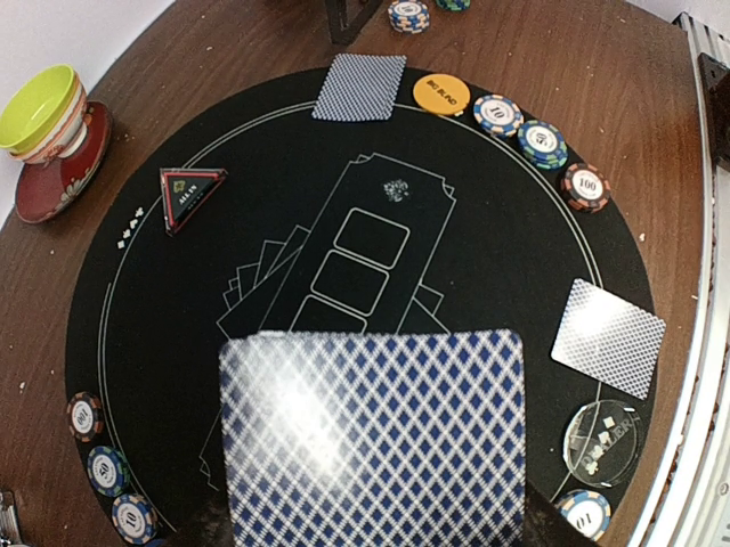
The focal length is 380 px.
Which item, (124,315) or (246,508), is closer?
(246,508)

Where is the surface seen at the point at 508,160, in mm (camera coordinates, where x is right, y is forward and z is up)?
(105, 277, 97)

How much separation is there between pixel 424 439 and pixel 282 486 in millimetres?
29

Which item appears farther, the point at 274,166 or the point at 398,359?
the point at 274,166

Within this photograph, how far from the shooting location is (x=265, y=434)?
0.067 m

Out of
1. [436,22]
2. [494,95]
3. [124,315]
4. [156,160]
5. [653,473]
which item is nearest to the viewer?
[653,473]

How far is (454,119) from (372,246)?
132mm

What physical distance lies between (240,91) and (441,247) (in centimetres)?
24.7

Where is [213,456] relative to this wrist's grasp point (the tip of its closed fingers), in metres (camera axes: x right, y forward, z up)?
(-0.112, 0.138, -0.066)

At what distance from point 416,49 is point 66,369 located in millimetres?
440

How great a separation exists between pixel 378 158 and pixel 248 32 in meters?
0.250

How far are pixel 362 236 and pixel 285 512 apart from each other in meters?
0.218

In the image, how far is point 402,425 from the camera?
0.068 meters

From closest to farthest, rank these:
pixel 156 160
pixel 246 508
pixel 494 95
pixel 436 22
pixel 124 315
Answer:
pixel 246 508 < pixel 124 315 < pixel 494 95 < pixel 156 160 < pixel 436 22

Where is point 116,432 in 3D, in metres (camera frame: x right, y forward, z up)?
(-0.201, 0.238, -0.116)

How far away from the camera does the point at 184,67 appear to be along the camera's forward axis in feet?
1.142

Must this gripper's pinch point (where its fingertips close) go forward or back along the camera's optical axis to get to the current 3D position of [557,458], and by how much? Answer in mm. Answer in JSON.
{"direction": "forward", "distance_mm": 121}

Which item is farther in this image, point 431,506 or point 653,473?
point 653,473

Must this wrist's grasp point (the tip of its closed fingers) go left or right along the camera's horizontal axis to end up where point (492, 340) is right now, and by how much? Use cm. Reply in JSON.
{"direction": "right", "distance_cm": 2.2}

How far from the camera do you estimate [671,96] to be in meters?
0.295

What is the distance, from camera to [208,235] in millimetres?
278

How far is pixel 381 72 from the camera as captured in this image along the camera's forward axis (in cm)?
31.2

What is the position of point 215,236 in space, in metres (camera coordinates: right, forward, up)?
(-0.123, 0.278, 0.037)

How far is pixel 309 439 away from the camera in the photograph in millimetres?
67

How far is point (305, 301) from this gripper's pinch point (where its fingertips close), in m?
0.176

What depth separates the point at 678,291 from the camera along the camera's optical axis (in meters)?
0.239

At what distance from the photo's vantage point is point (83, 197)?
308 millimetres
